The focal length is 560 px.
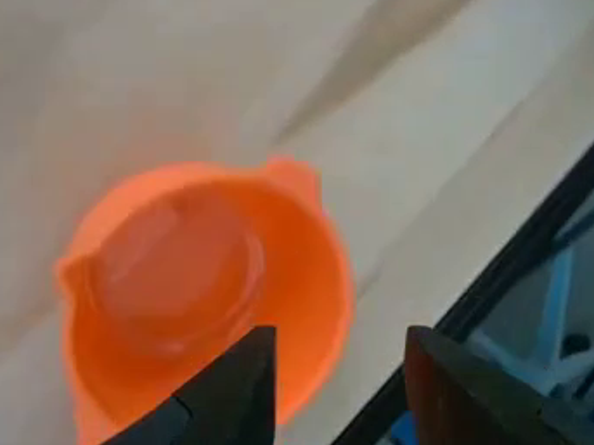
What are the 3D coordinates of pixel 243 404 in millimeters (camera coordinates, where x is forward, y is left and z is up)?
(71, 7, -23)

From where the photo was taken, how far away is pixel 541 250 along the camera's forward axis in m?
0.29

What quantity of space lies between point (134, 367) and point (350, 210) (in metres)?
0.10

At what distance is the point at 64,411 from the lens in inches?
7.96

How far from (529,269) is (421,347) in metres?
0.21

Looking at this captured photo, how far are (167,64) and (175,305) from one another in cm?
8.5

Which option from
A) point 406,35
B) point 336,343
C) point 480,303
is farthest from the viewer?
point 480,303

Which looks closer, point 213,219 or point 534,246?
point 213,219

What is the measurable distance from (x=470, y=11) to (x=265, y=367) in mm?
200

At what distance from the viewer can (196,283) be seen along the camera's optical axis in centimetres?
20.8

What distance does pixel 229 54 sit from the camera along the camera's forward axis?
197mm

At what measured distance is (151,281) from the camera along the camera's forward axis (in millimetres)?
201

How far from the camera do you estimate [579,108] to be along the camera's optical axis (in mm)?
275

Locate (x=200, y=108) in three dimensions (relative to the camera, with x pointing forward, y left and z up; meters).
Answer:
(0.198, 0.034, 0.039)

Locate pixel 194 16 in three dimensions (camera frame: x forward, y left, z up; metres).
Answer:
(0.190, 0.034, 0.068)

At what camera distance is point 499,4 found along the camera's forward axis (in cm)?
24.0

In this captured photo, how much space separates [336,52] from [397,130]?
42 mm

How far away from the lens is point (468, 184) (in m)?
0.26

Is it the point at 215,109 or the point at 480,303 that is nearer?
the point at 215,109

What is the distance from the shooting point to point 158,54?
188 millimetres

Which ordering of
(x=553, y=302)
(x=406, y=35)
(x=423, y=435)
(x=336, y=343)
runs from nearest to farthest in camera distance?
(x=423, y=435), (x=336, y=343), (x=406, y=35), (x=553, y=302)

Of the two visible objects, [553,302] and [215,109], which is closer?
[215,109]

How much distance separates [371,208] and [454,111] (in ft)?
0.18
